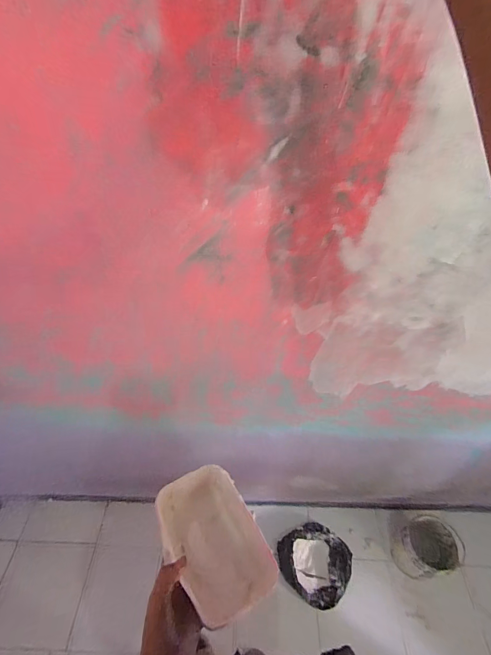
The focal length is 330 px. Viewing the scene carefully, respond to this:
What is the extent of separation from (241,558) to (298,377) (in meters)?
0.394

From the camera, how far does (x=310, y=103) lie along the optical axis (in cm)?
38.5

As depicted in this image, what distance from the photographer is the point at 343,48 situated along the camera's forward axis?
350 millimetres

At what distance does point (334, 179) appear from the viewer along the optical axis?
0.446 meters

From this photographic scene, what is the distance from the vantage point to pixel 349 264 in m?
0.549

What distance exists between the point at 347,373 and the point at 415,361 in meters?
0.148

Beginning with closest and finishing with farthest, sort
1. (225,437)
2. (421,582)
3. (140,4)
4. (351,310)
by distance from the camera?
(140,4)
(351,310)
(225,437)
(421,582)

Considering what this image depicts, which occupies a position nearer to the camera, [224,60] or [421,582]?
[224,60]

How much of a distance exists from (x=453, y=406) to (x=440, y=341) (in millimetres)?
334

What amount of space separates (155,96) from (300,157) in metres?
0.188

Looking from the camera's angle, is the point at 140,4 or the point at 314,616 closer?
the point at 140,4

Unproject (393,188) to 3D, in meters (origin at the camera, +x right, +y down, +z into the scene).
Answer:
(0.202, -0.190, 0.454)

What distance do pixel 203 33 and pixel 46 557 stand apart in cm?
177.4

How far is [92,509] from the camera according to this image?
1453mm

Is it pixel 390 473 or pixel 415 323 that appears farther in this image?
pixel 390 473

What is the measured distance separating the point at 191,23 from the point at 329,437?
1.087 meters

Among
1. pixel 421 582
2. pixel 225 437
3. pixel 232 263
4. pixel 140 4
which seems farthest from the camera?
pixel 421 582

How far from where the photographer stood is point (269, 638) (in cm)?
101.1

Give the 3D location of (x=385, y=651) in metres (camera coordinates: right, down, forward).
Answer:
(0.565, 1.312, 1.343)

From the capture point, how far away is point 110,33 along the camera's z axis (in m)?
0.345

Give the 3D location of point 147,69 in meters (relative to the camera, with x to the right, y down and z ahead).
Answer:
(-0.107, -0.284, 0.365)

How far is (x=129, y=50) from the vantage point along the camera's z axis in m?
0.354

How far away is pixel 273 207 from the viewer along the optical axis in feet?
1.574
